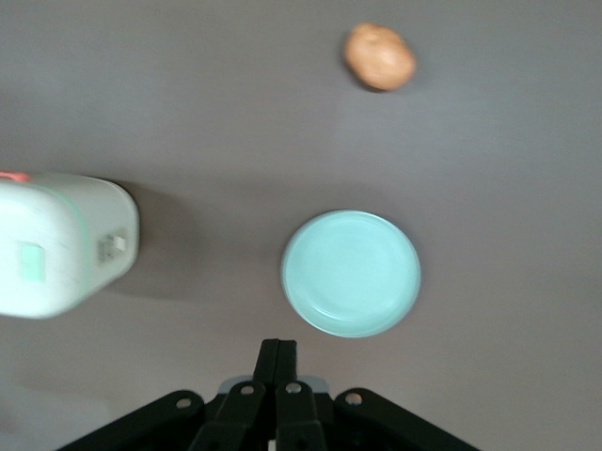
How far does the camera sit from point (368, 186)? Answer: 21.1in
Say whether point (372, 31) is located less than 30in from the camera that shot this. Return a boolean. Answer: true
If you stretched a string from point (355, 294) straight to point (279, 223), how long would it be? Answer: 6.4in
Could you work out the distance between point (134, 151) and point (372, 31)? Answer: 15.1in
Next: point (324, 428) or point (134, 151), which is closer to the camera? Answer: point (324, 428)
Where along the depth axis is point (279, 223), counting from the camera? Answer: 22.1in
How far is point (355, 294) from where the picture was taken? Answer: 22.4in
